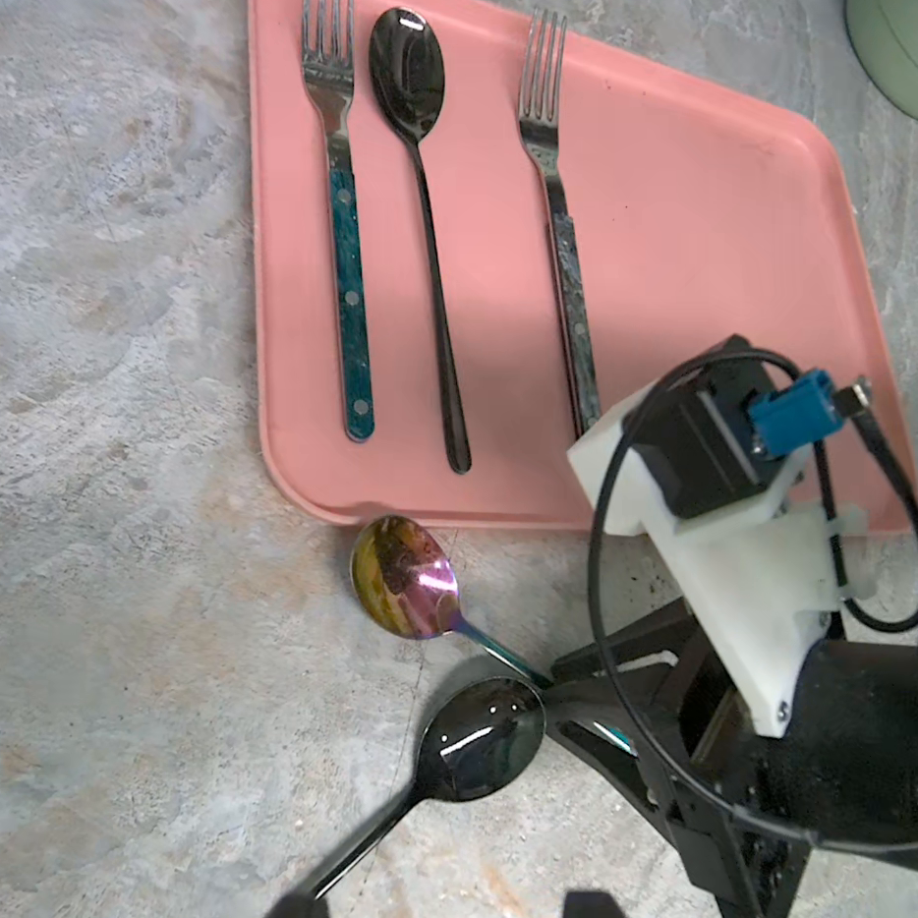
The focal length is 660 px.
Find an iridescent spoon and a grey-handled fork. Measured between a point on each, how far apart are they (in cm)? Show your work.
Iridescent spoon: at (401, 566), depth ≈ 24.7 cm
Grey-handled fork: at (539, 94), depth ≈ 35.6 cm
Difference in the image plane ≈ 24.5 cm
Depth difference = 35.6 − 24.7 = 10.9 cm
Total distance = √(difference in the image plane² + depth difference²) = √(24.5² + 10.9²) = 26.8 cm
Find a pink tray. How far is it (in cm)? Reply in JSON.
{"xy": [709, 201], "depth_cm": 39.3}
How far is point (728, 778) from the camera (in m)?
0.18
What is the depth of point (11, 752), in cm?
20.8
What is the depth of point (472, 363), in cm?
30.3
